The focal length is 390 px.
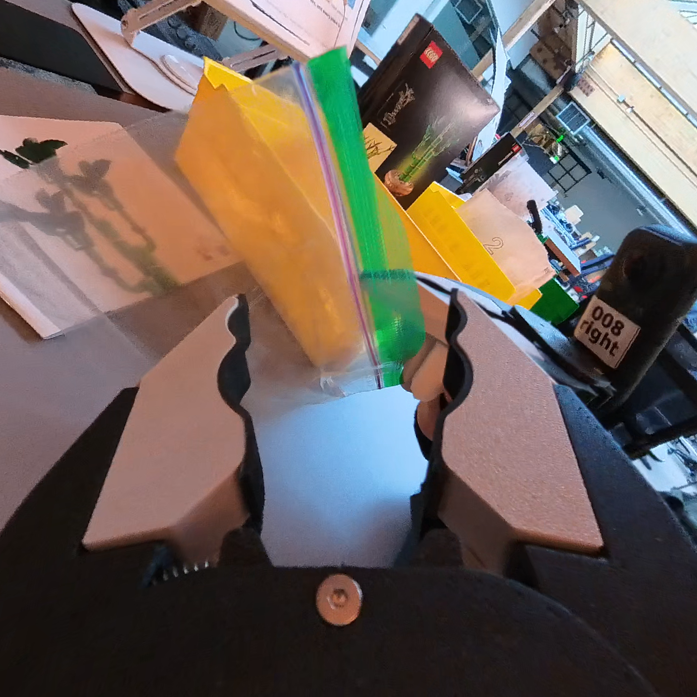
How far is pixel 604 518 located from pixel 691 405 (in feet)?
4.206

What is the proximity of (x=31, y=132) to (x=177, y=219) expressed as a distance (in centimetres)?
11.6

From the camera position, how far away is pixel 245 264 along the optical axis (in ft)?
0.642

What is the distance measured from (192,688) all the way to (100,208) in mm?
337

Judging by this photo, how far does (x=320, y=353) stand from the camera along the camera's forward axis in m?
0.166

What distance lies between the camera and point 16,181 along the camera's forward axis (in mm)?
258

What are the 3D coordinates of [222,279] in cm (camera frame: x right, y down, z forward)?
(-10.9, -6.1, 33.6)

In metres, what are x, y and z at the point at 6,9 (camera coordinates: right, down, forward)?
(-0.327, -0.326, 0.356)

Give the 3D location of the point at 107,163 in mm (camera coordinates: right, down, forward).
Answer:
(-202, -156, 319)

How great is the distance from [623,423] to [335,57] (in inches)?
55.20

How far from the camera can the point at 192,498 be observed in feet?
0.223

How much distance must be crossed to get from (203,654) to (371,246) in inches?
4.18

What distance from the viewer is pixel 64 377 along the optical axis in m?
0.214

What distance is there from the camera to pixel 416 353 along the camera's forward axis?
19.4cm

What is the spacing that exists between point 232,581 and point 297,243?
0.340 ft

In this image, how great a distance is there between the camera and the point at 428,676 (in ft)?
0.150

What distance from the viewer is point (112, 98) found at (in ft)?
1.306

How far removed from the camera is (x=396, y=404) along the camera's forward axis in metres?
0.416
